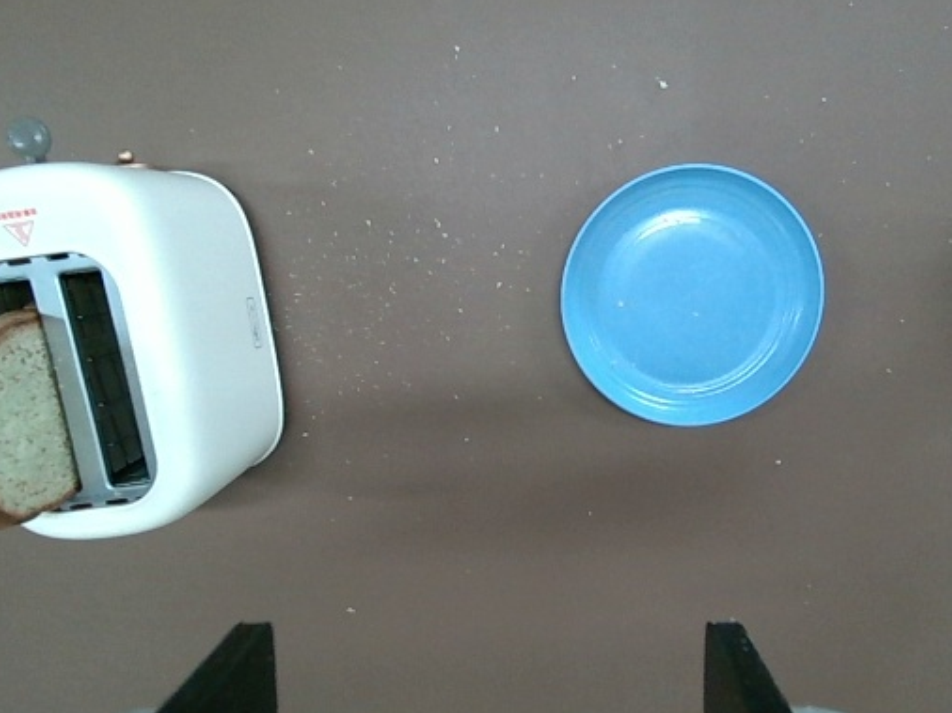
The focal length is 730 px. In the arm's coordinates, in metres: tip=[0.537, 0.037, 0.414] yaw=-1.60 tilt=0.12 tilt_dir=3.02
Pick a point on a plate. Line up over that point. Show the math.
Plate: at (693, 279)
Going straight down, the gripper lands at: (530, 331)
Gap right in the picture: about 0.127 m
Gap up in the picture: about 0.039 m
Picture right, in the arm's axes = (cos(yaw), sin(yaw)) = (cos(-1.60), sin(-1.60)) = (-0.029, -1.000)
Picture up, in the arm's axes = (-sin(yaw), cos(yaw)) = (1.000, -0.029)
Move = gap right * picture right + gap up * picture up = 0.127 * (-0.029, -1.000) + 0.039 * (1.000, -0.029) = (0.035, -0.128) m
Target = tip + move = (0.537, 0.037) + (0.035, -0.128) = (0.572, -0.091) m
Distance to move = sqrt(0.035^2 + (-0.128)^2) = 0.133 m
Lined up to begin with (within 0.02 m)? 0.133 >= 0.02, so no
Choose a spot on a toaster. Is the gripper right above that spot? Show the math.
Toaster: at (132, 258)
Going straight down, the gripper lands at: (530, 331)
Gap right in the picture: about -0.218 m
Gap up in the picture: about 0.073 m
Picture right, in the arm's axes = (cos(yaw), sin(yaw)) = (cos(-1.60), sin(-1.60)) = (-0.029, -1.000)
Picture up, in the arm's axes = (-sin(yaw), cos(yaw)) = (1.000, -0.029)
Move = gap right * picture right + gap up * picture up = -0.218 * (-0.029, -1.000) + 0.073 * (1.000, -0.029) = (0.079, 0.216) m
Target = tip + move = (0.537, 0.037) + (0.079, 0.216) = (0.616, 0.253) m
Distance to move = sqrt(0.079^2 + 0.216^2) = 0.230 m
Lined up (within 0.02 m)? 0.230 >= 0.02, so no
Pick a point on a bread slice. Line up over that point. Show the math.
Bread slice: at (2, 467)
Going straight down, the gripper lands at: (530, 331)
Gap right in the picture: about -0.268 m
Gap up in the picture: about -0.029 m
Picture right, in the arm's axes = (cos(yaw), sin(yaw)) = (cos(-1.60), sin(-1.60)) = (-0.029, -1.000)
Picture up, in the arm's axes = (-sin(yaw), cos(yaw)) = (1.000, -0.029)
Move = gap right * picture right + gap up * picture up = -0.268 * (-0.029, -1.000) + (-0.029) * (1.000, -0.029) = (-0.021, 0.269) m
Target = tip + move = (0.537, 0.037) + (-0.021, 0.269) = (0.516, 0.306) m
Distance to move = sqrt((-0.021)^2 + 0.269^2) = 0.270 m
Lined up to begin with (within 0.02 m)? 0.270 >= 0.02, so no
